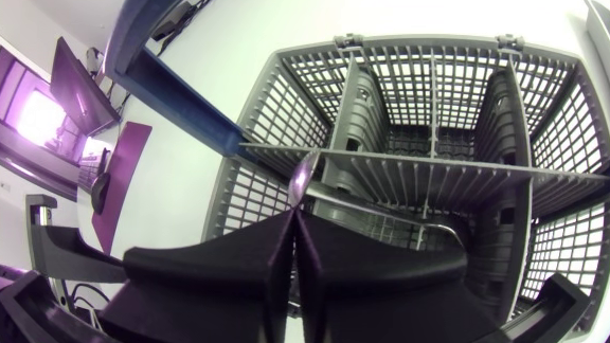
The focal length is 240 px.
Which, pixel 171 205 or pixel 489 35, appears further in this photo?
pixel 171 205

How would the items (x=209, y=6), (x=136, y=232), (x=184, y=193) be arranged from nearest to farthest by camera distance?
(x=184, y=193)
(x=136, y=232)
(x=209, y=6)

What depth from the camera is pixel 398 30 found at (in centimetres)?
25.8

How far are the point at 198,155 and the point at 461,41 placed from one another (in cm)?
35.8

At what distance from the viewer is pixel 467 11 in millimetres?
217

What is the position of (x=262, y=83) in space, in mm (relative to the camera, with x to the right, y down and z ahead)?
(-32, -66, 169)

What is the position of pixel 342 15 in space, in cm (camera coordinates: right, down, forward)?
(6.0, -24.0, 31.3)

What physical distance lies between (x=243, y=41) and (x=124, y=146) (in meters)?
0.446

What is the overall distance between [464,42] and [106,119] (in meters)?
0.960

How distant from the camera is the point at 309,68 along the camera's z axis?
170 mm

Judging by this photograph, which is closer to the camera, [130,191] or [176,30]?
[130,191]

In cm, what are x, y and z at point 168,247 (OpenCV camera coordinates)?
(-20.6, 12.0, 31.5)

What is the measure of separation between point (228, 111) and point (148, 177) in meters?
0.227

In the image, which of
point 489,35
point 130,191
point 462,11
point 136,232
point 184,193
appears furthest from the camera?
point 130,191

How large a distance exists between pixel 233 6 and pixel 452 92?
610 millimetres

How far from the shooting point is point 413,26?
0.819 feet

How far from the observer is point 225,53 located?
0.425m

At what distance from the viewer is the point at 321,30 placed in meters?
0.321

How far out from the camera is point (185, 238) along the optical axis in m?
0.304

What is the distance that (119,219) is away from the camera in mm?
426

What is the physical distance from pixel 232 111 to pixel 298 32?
0.551 ft

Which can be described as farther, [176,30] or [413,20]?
[176,30]

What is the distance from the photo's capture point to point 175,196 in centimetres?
34.3
